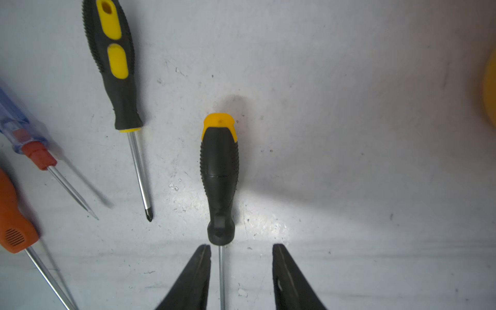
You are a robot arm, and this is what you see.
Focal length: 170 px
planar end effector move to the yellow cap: 1.4 centimeters to the left and 5.8 centimeters up
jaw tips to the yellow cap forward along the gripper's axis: 4.2 centimeters
